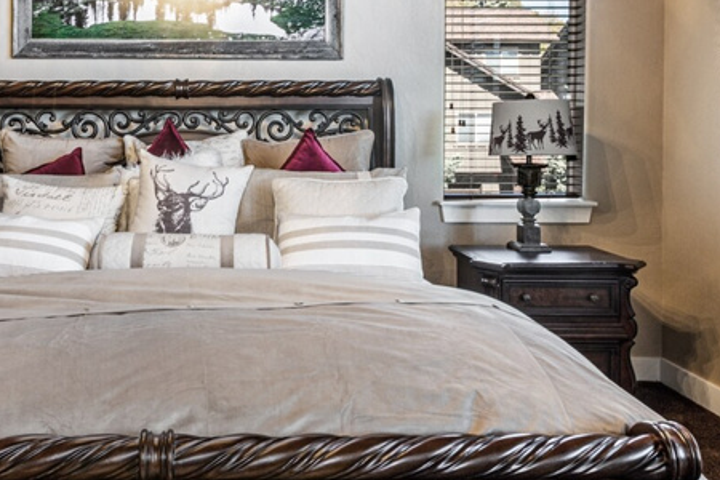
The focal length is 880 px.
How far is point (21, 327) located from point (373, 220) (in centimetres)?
151

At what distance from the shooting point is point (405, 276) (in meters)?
3.17

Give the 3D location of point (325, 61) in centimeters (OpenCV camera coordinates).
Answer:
(-17, -86, 421)

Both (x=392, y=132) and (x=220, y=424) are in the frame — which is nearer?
(x=220, y=424)

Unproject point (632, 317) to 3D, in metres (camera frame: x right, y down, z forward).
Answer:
(1.10, 0.30, 3.98)

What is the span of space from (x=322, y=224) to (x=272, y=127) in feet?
3.37

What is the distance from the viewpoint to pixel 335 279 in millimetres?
2773

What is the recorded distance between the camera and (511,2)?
14.6 ft

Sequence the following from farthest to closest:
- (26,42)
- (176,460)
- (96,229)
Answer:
1. (26,42)
2. (96,229)
3. (176,460)

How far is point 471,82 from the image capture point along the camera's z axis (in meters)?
4.45

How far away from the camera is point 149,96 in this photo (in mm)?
3992

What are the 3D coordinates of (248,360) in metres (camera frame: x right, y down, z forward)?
(-0.26, 0.27, 2.00)

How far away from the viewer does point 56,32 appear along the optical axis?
13.0 feet

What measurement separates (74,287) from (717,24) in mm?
3046

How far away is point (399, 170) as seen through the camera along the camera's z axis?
4.00 m

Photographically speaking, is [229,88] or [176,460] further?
[229,88]

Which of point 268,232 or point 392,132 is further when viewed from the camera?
point 392,132

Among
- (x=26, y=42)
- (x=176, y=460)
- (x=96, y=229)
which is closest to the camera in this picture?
(x=176, y=460)

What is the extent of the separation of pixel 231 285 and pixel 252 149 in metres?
1.46

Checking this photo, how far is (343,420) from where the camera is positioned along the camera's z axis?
6.30ft

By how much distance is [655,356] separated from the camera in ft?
15.5

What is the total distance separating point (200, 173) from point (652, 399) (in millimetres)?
2395

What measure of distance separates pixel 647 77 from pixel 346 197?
1.92 m
